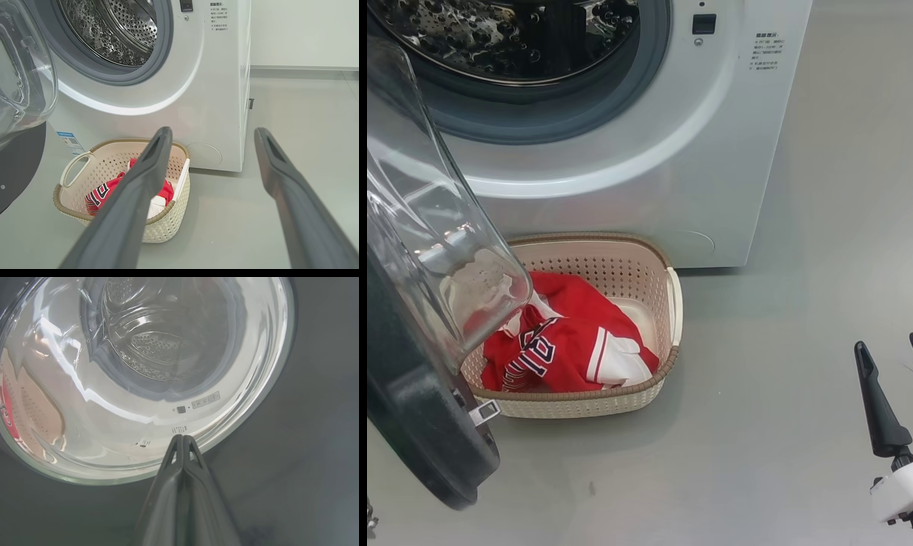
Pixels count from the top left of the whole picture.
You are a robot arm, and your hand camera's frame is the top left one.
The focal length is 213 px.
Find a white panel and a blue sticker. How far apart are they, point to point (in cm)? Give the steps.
White panel: at (316, 11), depth ≈ 76.4 cm
Blue sticker: at (69, 142), depth ≈ 61.5 cm
Gap across the image ≈ 92.7 cm
Depth gap = 76.4 - 61.5 = 14.9 cm
Straight-line distance = sqrt(gap across the image^2 + depth gap^2) = sqrt(92.7^2 + 14.9^2) = 93.9 cm
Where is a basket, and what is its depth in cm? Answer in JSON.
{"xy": [119, 142], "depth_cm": 53.7}
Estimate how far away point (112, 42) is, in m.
0.675
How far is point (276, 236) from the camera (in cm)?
43.6
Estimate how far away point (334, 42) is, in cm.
81.6
